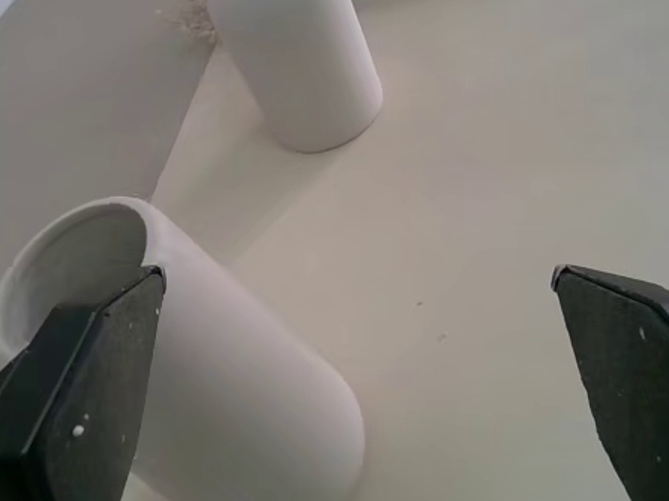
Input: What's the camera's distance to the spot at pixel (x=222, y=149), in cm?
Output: about 41.7 centimetres
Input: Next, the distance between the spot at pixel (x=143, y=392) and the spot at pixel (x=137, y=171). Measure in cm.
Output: about 37.7 centimetres
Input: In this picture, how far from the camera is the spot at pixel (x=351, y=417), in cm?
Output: about 25.1 centimetres
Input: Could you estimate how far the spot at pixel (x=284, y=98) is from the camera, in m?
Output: about 0.350 metres
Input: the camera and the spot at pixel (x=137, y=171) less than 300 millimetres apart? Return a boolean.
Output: false
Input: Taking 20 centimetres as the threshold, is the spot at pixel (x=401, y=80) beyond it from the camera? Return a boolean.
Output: true
